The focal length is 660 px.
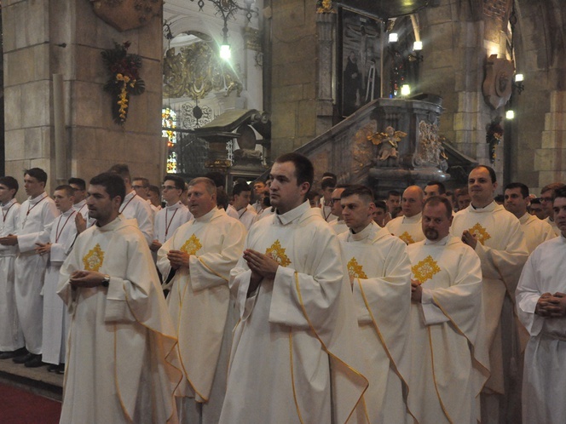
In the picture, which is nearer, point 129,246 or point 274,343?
point 274,343

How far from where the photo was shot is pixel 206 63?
67.6 ft

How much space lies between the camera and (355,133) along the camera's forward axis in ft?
42.4

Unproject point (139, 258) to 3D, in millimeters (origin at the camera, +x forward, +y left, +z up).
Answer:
(4424, 962, -311)

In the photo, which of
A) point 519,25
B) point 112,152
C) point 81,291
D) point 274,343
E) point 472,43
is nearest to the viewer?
point 274,343

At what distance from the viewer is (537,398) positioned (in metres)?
4.60

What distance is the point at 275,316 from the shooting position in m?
3.62

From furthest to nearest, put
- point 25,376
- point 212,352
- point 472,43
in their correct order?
point 472,43 > point 25,376 > point 212,352

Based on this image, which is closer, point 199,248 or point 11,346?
point 199,248

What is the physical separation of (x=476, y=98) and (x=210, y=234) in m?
15.0

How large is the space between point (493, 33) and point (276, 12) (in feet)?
22.7

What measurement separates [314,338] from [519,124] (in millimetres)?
21104

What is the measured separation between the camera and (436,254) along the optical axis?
199 inches

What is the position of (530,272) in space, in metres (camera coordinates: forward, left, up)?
(4.75, -1.77, -0.44)

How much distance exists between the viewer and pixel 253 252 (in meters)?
3.67

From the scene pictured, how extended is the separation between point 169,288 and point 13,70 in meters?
5.33

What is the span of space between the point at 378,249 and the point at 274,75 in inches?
501

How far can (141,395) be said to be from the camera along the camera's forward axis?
461cm

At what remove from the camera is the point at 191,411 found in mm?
5464

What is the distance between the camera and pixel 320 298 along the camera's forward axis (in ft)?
12.0

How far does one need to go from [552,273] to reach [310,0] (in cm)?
1281

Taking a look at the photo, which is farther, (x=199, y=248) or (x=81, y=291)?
(x=199, y=248)

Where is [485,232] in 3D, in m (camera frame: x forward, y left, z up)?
(6.03, -1.84, -0.18)
